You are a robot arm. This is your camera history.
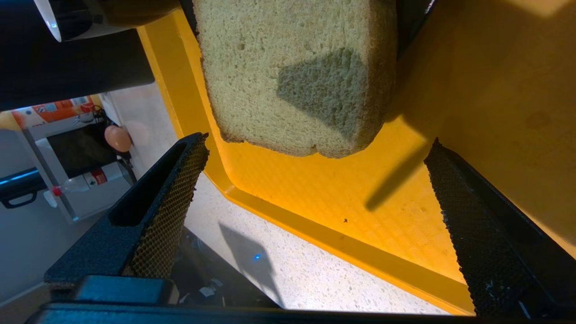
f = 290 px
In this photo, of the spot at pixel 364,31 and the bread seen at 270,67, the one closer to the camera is the spot at pixel 364,31.
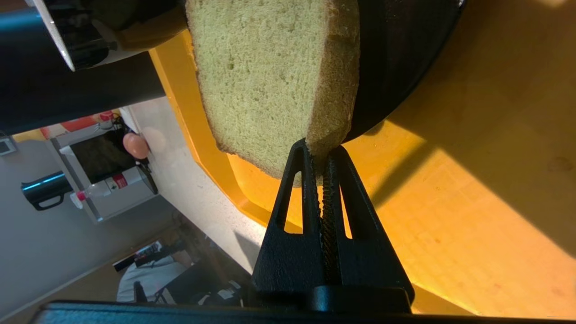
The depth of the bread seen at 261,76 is 0.139 meters.
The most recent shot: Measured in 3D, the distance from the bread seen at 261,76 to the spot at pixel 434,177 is 0.093 meters.
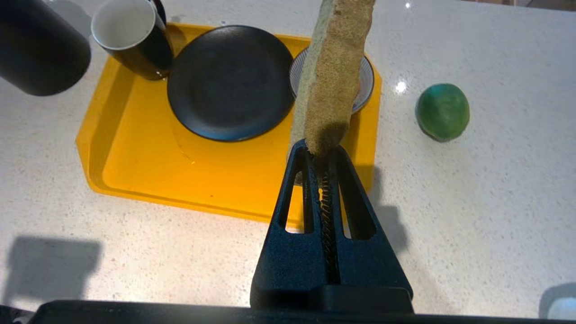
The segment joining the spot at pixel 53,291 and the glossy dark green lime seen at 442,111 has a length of 0.597 meters.
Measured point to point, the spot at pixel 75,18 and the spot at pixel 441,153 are 0.675 meters apart.
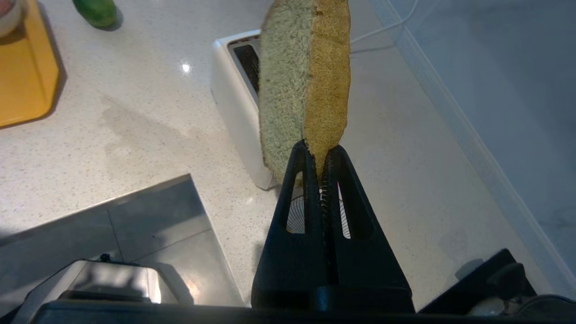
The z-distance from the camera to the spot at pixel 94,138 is 0.500 meters.
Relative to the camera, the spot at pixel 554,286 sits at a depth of 0.623 meters.
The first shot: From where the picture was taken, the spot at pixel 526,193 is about 0.113 meters away.
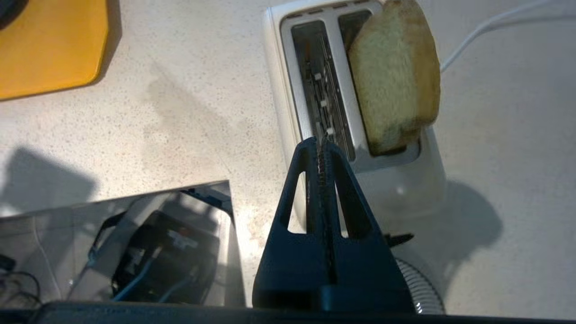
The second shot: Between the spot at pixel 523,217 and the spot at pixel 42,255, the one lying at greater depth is the spot at pixel 42,255.
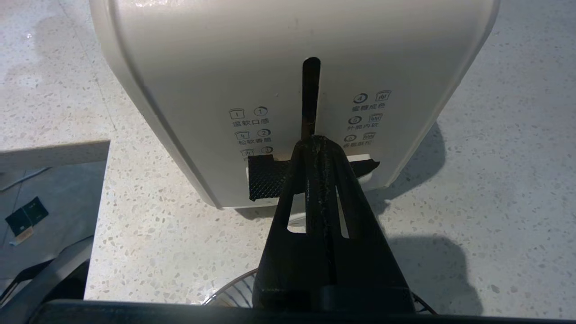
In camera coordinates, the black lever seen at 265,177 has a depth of 0.141 meters.
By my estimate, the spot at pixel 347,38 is 0.090 meters from the camera.
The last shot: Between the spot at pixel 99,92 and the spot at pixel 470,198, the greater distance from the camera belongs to the spot at pixel 99,92.
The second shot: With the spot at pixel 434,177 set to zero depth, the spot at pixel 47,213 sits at 1.454 meters.
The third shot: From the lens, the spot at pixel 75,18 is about 0.523 meters away.
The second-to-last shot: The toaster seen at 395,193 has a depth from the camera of 0.232 meters.
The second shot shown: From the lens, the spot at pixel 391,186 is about 0.153 meters away.
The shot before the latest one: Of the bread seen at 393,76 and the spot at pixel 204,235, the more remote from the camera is the spot at pixel 204,235.
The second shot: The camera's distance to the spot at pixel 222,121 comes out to 0.185 meters.
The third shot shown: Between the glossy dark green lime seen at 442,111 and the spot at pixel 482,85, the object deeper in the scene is the spot at pixel 482,85.
